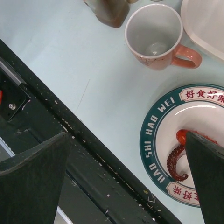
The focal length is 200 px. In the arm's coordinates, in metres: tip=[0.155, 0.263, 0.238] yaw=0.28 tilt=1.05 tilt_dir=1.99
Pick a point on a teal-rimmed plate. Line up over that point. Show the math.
Teal-rimmed plate: pixel (147, 140)
Spot straight below the gripper: (157, 140)
Offset right in the picture ≈ -0.016 m
Offset up in the picture ≈ -0.002 m
Picture right, in the arm's axes = (cos(yaw), sin(yaw)) = (cos(0.28), sin(0.28)) = (0.961, 0.276)
Picture up, in the arm's axes = (-sin(yaw), cos(yaw)) = (-0.276, 0.961)
Move = offset right × picture right + offset up × picture up = -0.016 × (0.961, 0.276) + (-0.002) × (-0.276, 0.961) = (-0.015, -0.006) m
Target = tip + move = (0.155, 0.263) + (-0.015, -0.006) = (0.140, 0.257) m
Length of the move = √((-0.015)² + (-0.006)²) = 0.016 m
Lined up already (within 0.02 m)? 0.016 < 0.02, so yes
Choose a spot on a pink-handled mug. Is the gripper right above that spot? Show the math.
Pink-handled mug: pixel (155, 35)
Spot straight below the gripper: (157, 140)
Offset right in the picture ≈ 0.005 m
Offset up in the picture ≈ 0.177 m
Picture right, in the arm's axes = (cos(yaw), sin(yaw)) = (cos(0.28), sin(0.28)) = (0.961, 0.276)
Picture up, in the arm's axes = (-sin(yaw), cos(yaw)) = (-0.276, 0.961)
Move = offset right × picture right + offset up × picture up = 0.005 × (0.961, 0.276) + 0.177 × (-0.276, 0.961) = (-0.044, 0.171) m
Target = tip + move = (0.155, 0.263) + (-0.044, 0.171) = (0.111, 0.434) m
Length of the move = √((-0.044)² + 0.171²) = 0.177 m
Lined up (within 0.02 m)? 0.177 ≥ 0.02, so no
